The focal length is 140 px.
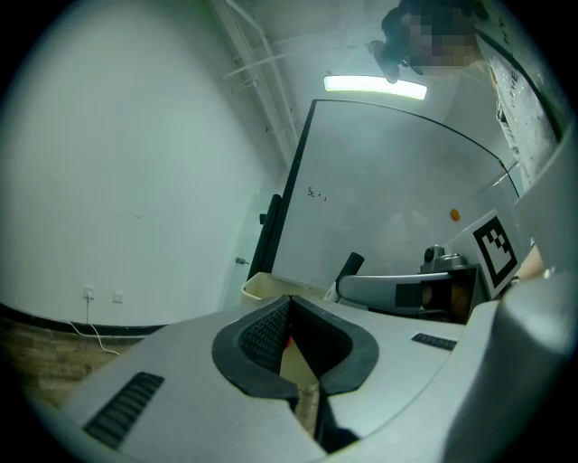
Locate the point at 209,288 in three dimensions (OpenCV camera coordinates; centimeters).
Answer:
(-103.4, 75.6, 154.2)

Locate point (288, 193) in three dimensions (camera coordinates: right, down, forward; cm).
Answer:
(-0.3, -8.3, 30.1)

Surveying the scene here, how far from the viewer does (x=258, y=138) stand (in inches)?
82.80

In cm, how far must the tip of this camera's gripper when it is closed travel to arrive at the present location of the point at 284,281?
8.2

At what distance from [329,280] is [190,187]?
1598 millimetres

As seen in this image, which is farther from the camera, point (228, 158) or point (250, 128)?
point (250, 128)

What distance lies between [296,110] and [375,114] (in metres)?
2.418

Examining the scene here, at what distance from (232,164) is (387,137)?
1.863 m

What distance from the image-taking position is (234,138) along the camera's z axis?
163.0 centimetres

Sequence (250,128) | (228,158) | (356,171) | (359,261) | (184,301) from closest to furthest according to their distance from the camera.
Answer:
(359,261), (356,171), (184,301), (228,158), (250,128)

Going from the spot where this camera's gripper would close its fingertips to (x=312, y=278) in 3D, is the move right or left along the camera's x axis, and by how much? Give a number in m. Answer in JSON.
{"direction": "right", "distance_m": 0.033}

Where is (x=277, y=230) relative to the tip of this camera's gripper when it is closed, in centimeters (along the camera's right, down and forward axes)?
(-3.2, -5.4, 16.2)

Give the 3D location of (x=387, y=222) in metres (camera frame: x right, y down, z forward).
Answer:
(0.204, -0.018, 0.248)

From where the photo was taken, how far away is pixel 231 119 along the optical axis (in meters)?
1.498

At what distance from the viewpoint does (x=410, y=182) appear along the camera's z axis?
0.888ft

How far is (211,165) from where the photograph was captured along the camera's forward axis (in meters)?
1.411

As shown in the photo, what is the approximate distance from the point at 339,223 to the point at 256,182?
2.222m

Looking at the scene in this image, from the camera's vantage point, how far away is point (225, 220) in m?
1.720

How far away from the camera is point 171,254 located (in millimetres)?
1108

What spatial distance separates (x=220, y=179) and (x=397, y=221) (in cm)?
183.8

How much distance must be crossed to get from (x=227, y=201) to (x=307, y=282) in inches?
70.17

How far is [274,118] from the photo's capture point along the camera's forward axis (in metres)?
1.992

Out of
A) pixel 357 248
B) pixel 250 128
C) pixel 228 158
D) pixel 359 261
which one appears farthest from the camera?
pixel 250 128

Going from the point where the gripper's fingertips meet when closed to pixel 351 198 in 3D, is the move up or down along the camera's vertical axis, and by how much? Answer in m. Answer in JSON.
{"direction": "up", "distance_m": 0.123}

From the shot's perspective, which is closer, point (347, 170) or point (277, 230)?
point (277, 230)

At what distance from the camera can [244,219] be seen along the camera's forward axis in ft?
6.690

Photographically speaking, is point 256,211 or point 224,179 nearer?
point 224,179
